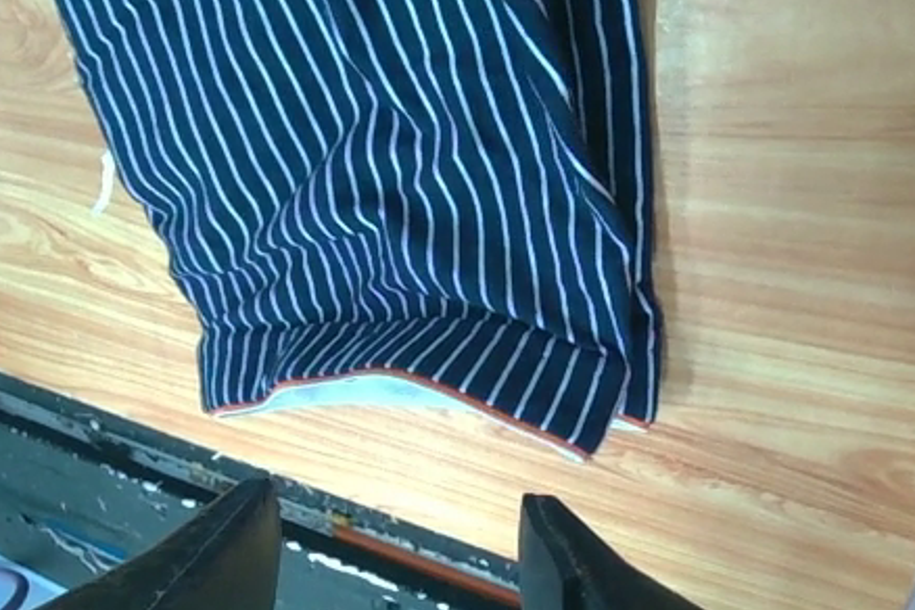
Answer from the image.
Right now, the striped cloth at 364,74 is 0.12 m from the gripper tips.
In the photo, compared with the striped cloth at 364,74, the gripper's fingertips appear lower.
